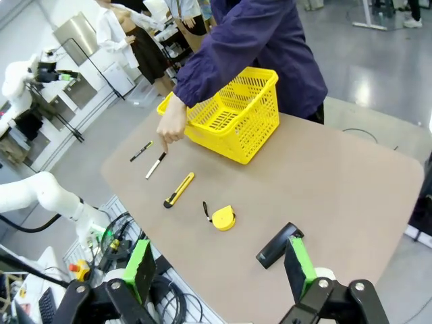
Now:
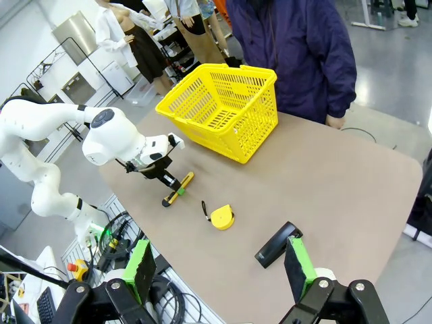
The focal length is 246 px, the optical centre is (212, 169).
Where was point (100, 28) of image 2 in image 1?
[101, 28]
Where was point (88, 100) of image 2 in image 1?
[89, 101]
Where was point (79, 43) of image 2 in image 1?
[81, 44]
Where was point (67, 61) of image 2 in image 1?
[68, 62]
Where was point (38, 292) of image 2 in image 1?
[40, 292]
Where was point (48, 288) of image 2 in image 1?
[49, 288]
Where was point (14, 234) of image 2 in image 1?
[15, 235]
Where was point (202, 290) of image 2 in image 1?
[203, 291]
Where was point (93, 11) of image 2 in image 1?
[94, 11]
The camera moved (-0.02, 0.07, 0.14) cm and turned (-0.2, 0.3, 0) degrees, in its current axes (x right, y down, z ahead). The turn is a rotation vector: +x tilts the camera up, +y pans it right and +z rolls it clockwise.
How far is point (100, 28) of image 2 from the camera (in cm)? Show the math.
In image 1: (101, 28)
Lens distortion: too large to triangulate
Estimated depth ~ 182.0 cm
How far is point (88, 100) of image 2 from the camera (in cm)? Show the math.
In image 1: (89, 101)
Lens distortion: too large to triangulate
Estimated depth ~ 370.0 cm
